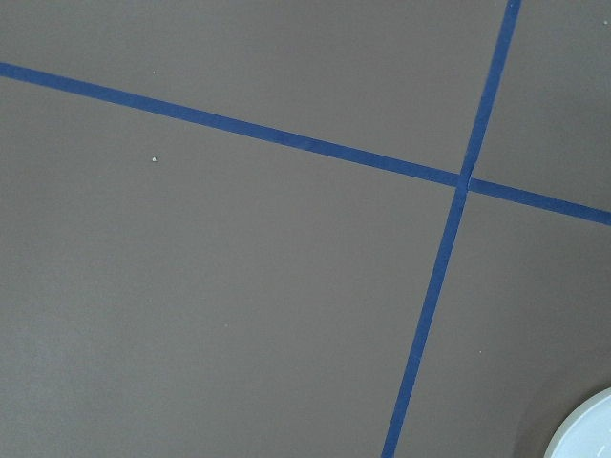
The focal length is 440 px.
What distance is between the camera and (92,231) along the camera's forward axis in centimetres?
34.1

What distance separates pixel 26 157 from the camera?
336mm

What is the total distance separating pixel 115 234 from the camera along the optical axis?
34.1 cm

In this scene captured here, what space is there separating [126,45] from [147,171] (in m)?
0.093

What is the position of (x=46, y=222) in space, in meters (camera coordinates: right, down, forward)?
(-0.199, -0.007, 0.340)

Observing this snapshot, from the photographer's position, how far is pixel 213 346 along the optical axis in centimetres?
35.0

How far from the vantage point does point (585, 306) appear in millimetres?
342

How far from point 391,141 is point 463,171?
58mm

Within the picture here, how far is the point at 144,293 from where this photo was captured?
1.134 ft

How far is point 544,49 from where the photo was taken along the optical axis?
0.325 metres

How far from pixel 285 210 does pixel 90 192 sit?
0.149 metres

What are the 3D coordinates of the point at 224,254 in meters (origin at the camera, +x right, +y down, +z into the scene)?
(-0.062, 0.017, 0.342)

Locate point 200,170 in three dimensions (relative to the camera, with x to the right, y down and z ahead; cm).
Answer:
(-8.0, -4.6, 33.6)

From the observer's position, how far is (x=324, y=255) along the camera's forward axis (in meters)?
0.341

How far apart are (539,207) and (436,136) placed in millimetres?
95

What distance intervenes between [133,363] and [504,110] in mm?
345

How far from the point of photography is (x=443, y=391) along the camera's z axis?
1.148ft

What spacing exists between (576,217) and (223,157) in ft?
0.887
